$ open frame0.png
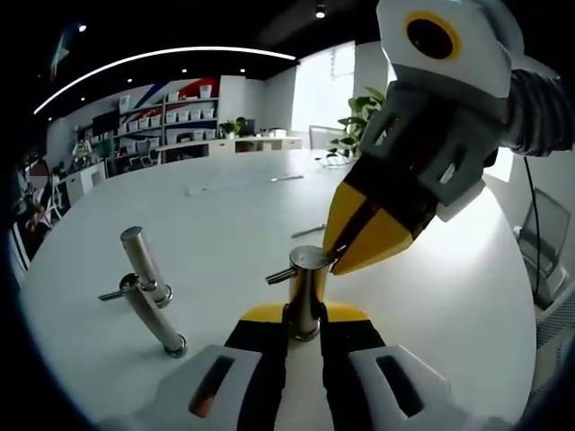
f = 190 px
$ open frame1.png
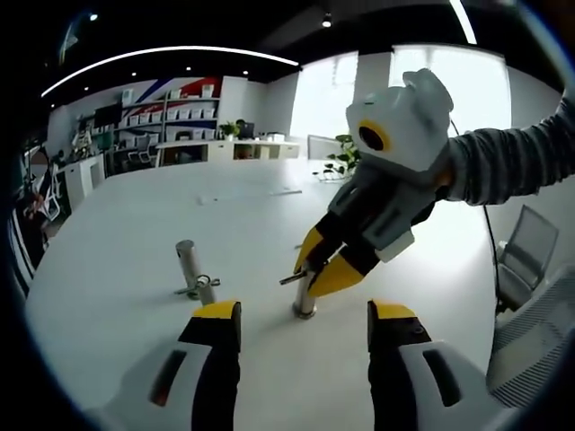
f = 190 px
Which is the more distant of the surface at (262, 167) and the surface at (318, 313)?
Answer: the surface at (262, 167)
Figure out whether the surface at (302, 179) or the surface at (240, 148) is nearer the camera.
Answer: the surface at (302, 179)
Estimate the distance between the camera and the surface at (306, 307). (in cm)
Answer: 17.4 centimetres
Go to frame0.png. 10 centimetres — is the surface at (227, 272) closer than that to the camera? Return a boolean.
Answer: false
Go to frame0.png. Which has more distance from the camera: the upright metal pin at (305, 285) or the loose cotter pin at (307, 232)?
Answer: the loose cotter pin
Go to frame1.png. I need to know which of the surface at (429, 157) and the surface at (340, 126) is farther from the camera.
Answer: the surface at (340, 126)
